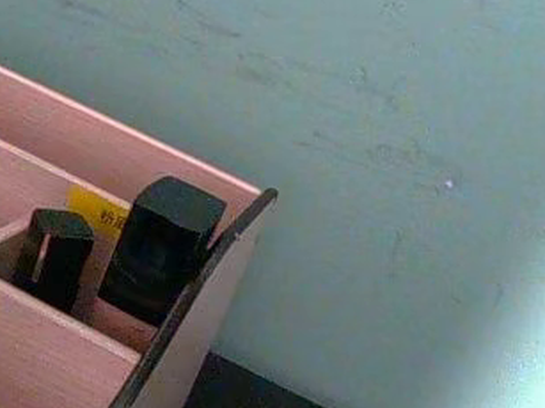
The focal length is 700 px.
**Question:** Which is at a greater distance from the camera, the spot at (x=164, y=256) or the spot at (x=327, y=70)?
**Answer:** The spot at (x=327, y=70).

**Question:** So how far away from us is the spot at (x=181, y=227) in this picture, in inches?
**Answer:** 9.0 inches.

**Question:** Estimate the distance that separates the spot at (x=295, y=174) and the spot at (x=164, y=256). (in inches)
**Answer:** 7.4 inches.

**Question:** Quick check: how far is the spot at (x=181, y=227) from the spot at (x=327, y=70), in inches?
**Answer:** 7.5 inches.

**Question:** Range to the spot at (x=4, y=401), in inches?
**Answer:** 9.4 inches.

**Question:** How far off is the spot at (x=295, y=174) from whoever took this picture, in inches?
**Answer:** 16.2 inches.

**Question:** Find the depth of the spot at (x=510, y=59). (in inches)
**Answer:** 14.7 inches.

**Question:** What's the depth of the spot at (x=409, y=407) in this frame, in inches?
**Answer:** 17.4 inches.

